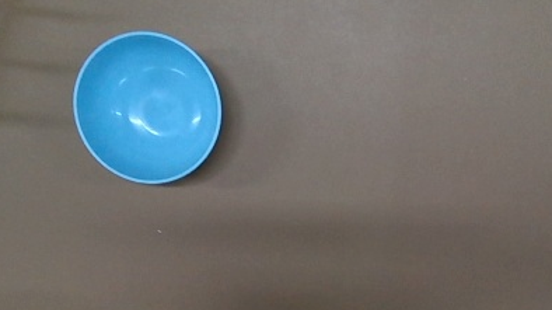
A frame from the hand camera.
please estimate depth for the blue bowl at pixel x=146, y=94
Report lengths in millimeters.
529 mm
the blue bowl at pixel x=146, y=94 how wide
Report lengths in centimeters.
13.2 cm
